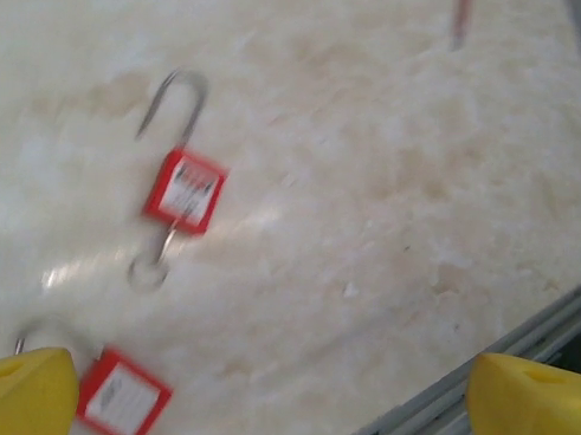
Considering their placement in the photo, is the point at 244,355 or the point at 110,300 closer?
the point at 110,300

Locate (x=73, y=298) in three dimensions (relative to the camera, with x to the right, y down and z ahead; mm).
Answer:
(-124, 46, 261)

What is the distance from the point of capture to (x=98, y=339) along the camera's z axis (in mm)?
265

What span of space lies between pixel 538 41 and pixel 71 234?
556 millimetres

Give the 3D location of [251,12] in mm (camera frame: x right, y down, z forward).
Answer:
(-30, -157, 349)

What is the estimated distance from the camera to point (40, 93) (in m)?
0.265

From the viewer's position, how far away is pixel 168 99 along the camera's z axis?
1.003 feet

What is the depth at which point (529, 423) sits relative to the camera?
0.073 meters

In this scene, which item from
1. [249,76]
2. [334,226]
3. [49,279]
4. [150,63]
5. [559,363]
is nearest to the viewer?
[49,279]

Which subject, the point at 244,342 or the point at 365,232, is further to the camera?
the point at 365,232

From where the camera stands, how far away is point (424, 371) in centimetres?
39.2

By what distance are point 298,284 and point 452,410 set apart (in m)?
0.184

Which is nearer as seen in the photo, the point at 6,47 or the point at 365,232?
the point at 6,47

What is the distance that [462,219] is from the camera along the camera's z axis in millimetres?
441

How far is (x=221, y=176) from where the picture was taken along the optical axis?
0.976 feet

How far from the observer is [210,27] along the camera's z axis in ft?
1.080

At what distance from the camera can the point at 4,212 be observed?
248mm

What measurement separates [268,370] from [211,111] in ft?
0.599

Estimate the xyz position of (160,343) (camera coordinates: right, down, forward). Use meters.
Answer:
(-0.080, 0.077, 0.283)

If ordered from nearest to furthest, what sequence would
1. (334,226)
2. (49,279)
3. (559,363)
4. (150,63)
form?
(49,279)
(150,63)
(334,226)
(559,363)

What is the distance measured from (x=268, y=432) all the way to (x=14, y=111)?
25.6 cm

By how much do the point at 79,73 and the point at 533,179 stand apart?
0.456 m

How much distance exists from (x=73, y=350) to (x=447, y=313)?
30.4 centimetres
